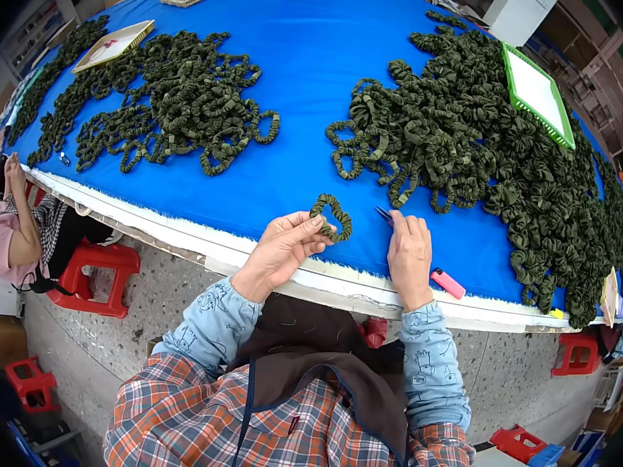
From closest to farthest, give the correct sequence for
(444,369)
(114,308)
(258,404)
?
(258,404) → (444,369) → (114,308)

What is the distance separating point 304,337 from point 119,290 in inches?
44.10

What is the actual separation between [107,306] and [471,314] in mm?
1504

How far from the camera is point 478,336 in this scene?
1.141 meters

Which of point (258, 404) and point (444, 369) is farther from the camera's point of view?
point (444, 369)

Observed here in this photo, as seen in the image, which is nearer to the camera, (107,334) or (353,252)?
(353,252)

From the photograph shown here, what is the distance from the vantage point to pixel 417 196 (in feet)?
1.376

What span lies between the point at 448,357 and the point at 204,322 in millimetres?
366

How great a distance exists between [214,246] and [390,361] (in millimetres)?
514

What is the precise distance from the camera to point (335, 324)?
57.1cm

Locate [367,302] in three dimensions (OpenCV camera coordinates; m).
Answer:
(0.087, 0.110, 0.360)

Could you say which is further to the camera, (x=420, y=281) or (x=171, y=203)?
(x=171, y=203)

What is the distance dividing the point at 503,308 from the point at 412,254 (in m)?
0.304

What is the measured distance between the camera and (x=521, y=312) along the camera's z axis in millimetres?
375

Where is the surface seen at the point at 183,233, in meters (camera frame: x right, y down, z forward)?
(-0.220, 0.002, 0.370)

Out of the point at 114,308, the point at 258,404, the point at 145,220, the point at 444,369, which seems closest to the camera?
the point at 258,404

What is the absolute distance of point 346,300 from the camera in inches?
14.19

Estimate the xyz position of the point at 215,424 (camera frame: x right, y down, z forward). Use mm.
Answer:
(-86, 170, 149)

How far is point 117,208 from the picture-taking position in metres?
0.368

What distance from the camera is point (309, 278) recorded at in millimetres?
362

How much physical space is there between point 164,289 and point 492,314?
134.2 centimetres

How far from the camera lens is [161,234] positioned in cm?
36.5

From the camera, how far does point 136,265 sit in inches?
42.16
